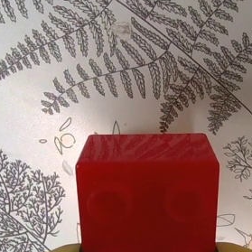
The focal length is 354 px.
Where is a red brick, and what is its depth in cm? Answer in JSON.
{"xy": [147, 192], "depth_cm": 8.3}
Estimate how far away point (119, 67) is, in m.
0.128
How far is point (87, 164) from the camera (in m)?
0.081
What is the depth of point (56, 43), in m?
0.127
